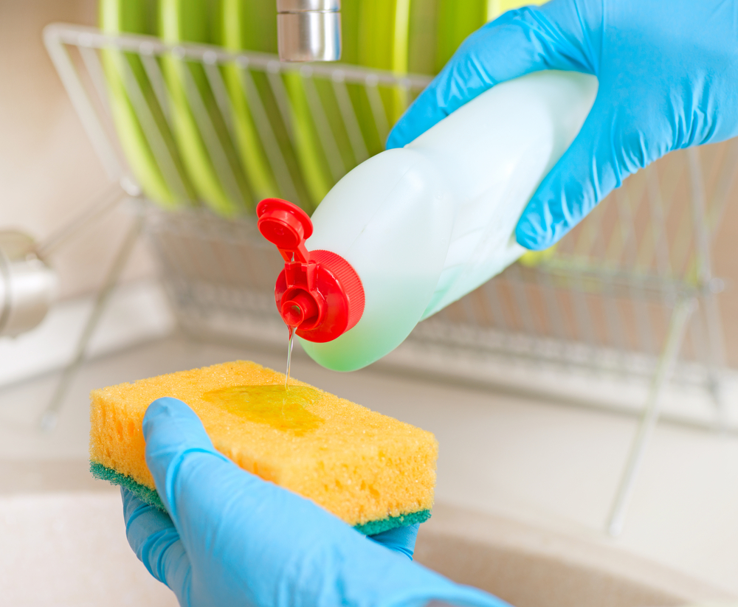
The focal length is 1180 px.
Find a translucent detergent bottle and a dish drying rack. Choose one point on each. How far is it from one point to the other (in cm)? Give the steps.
Translucent detergent bottle: at (422, 218), depth ~ 34.6 cm
Dish drying rack: at (488, 334), depth ~ 66.1 cm
Offset across the image ~ 6.7 cm
Depth offset = 66.1 - 34.6 = 31.5 cm
Distance = sqrt(offset across the image**2 + depth offset**2) = sqrt(6.7**2 + 31.5**2) = 32.2 cm
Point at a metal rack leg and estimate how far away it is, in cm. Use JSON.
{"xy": [649, 414], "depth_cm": 53.7}
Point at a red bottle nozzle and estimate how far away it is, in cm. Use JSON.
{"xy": [309, 276], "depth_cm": 32.1}
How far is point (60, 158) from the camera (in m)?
0.674
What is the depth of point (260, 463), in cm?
32.8
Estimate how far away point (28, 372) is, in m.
0.655
